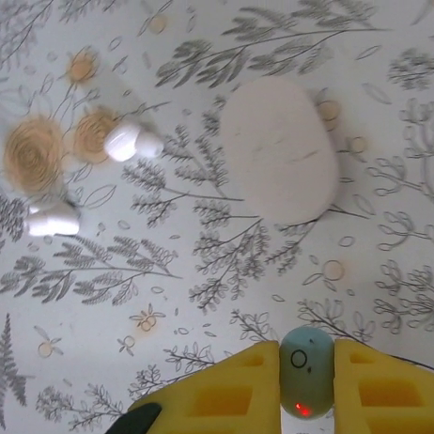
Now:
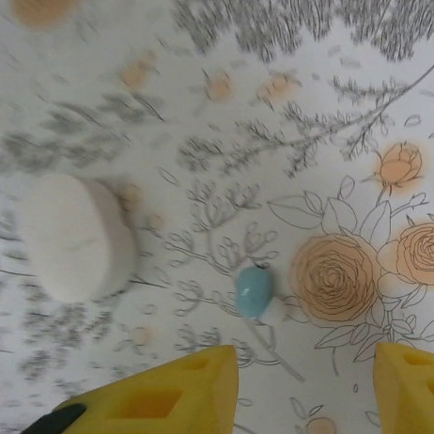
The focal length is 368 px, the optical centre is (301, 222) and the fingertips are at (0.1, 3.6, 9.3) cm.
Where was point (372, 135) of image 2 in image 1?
out of view
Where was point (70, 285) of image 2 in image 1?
[283, 205]
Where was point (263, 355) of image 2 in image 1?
out of view
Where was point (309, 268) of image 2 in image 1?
out of view
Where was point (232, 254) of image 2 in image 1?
out of view
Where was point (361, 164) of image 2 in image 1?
out of view
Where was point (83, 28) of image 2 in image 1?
out of view
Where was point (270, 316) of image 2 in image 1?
out of view
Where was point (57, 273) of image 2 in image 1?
[269, 189]
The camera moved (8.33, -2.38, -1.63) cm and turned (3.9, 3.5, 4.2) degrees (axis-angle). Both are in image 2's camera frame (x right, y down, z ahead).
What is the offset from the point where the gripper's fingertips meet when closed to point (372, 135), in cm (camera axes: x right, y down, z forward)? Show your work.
Match in image 1: out of view, so can't triangulate
Estimated depth: about 16.1 cm
Right of the camera = (x - centre x) * depth / focal length = (372 - 301) * 16.1 / 368 = 3.1 cm
Down from the camera = (y - centre y) * depth / focal length = (135 - 222) * 16.1 / 368 = -3.8 cm
From the fingertips = (right, down, depth) - fingertips = (3.1, -3.8, 16.1) - (0.1, 3.6, 9.3) = (3.0, -7.4, 6.8) cm
If I closed now, would that point be between the fingertips? no
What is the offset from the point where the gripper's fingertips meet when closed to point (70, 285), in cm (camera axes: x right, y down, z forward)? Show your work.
Match in image 1: (283, 205)
Lens distortion: small
Without the rotation = (283, 205) rotated by (-3.9, -3.5, -4.2) degrees = (260, 232)
Shift in x = 260 - 70 = 190 px
Pixels from centre = 260 - 301 = -41 px
Depth = (focal length * move right - pixels from centre * move ahead) / shift = (368 * 8.33 - (-41) * (-1.63)) / 190 = (3065.44 - 66.83) / 190 = 2998.61 / 190 = 15.8 cm
Right of the camera = (x - centre x) * depth / focal length = (70 - 301) * 15.8 / 368 = -9.9 cm
Down from the camera = (y - centre y) * depth / focal length = (285 - 222) * 15.8 / 368 = 2.7 cm
From the fingertips = (right, down, depth) - fingertips = (-9.9, 2.7, 15.8) - (0.1, 3.6, 9.3) = (-10.0, -0.9, 6.5) cm
If I closed now, would that point be between the fingertips? no
